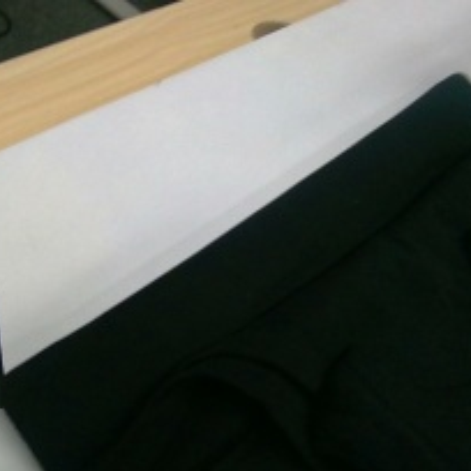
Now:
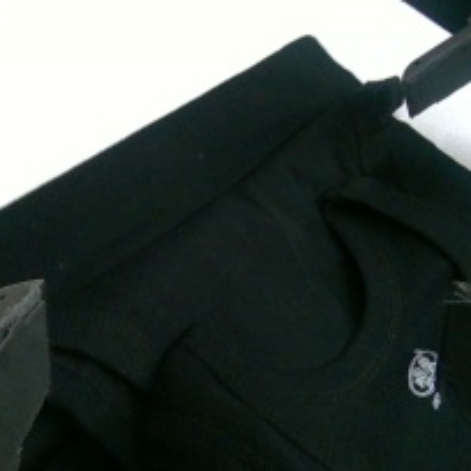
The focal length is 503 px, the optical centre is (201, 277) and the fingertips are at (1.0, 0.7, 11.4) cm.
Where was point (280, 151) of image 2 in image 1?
[428, 193]
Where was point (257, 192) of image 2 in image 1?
[405, 232]
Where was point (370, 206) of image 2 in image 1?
out of view
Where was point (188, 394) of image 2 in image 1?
[349, 399]
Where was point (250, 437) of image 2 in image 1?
[398, 437]
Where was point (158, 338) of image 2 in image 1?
[324, 354]
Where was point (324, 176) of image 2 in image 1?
[469, 216]
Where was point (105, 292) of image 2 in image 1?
[281, 317]
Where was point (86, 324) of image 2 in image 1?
[270, 341]
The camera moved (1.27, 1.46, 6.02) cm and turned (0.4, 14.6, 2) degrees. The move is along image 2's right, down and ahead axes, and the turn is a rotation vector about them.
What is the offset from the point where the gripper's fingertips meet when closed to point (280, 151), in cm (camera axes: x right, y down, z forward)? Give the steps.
Match in image 1: (428, 193)
Lens distortion: small
Corrected for the turn = (428, 193) rotated by (-0.4, -14.6, -2) degrees = (284, 198)
Disparity in y = 198 - 151 = 47 px
Pixels from centre = 198 - 277 = -79 px
Depth = (focal length × move down - pixels from centre × move ahead) / disparity = (503 × 1.46 - (-79) × 6.02) / 47 = (734.38 - (-475.58)) / 47 = 1209.96 / 47 = 25.7 cm
Right of the camera = (x - centre x) × depth / focal length = (280 - 201) × 25.7 / 503 = 4.0 cm
Down from the camera = (y - centre y) × depth / focal length = (151 - 277) × 25.7 / 503 = -6.4 cm
From the fingertips = (right, down, depth) - fingertips = (4.0, -6.4, 25.7) - (1.0, 0.7, 11.4) = (3.0, -7.1, 14.3) cm
Would closing now pinch that exact spot? no
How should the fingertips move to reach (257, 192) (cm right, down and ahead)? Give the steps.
Match in image 1: (405, 232)
Lens distortion: small
Corrected for the turn = (405, 232) rotated by (-0.4, -14.6, -2) degrees = (265, 234)
Disparity in y = 234 - 192 = 42 px
Pixels from centre = 234 - 277 = -43 px
Depth = (focal length × move down - pixels from centre × move ahead) / disparity = (503 × 1.46 - (-43) × 6.02) / 42 = (734.38 - (-258.86)) / 42 = 993.24 / 42 = 23.6 cm
Right of the camera = (x - centre x) × depth / focal length = (257 - 201) × 23.6 / 503 = 2.6 cm
Down from the camera = (y - centre y) × depth / focal length = (192 - 277) × 23.6 / 503 = -4.0 cm
From the fingertips = (right, down, depth) - fingertips = (2.6, -4.0, 23.6) - (1.0, 0.7, 11.4) = (1.6, -4.7, 12.2) cm
Would closing now pinch that exact spot? no
